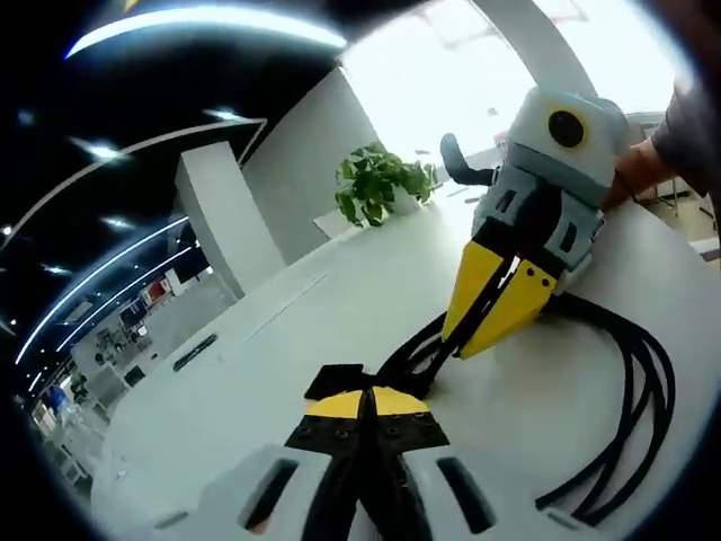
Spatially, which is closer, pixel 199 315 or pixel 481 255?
pixel 481 255

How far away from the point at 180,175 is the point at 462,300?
3.467 meters

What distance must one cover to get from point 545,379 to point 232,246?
285.0 centimetres

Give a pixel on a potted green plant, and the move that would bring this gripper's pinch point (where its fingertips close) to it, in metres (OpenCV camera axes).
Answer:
[377,186], offset (0.035, -0.367, 0.692)

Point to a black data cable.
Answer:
(644, 389)

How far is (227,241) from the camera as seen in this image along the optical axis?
2345 millimetres

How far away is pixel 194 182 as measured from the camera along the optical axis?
208.6 cm

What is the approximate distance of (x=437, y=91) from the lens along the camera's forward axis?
5.761ft

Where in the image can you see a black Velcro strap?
(335, 379)

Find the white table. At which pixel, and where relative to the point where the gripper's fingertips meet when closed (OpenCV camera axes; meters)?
(225,372), offset (-0.199, 0.087, 0.147)

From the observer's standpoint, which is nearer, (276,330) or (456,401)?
(456,401)

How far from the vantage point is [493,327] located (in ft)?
0.287

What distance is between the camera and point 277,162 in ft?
10.214

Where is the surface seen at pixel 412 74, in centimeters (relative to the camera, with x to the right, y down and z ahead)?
(44.5, -202.9, 175.5)

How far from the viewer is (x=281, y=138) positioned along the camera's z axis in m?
2.877

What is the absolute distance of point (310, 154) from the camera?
2784mm

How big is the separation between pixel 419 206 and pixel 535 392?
34.70 inches

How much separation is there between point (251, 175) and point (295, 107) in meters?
1.547

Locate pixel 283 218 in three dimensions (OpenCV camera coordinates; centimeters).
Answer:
(-137.1, -90.5, 356.7)

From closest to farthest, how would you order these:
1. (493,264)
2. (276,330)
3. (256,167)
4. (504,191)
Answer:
(493,264) → (504,191) → (276,330) → (256,167)

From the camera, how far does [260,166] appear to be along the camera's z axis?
3.327 metres
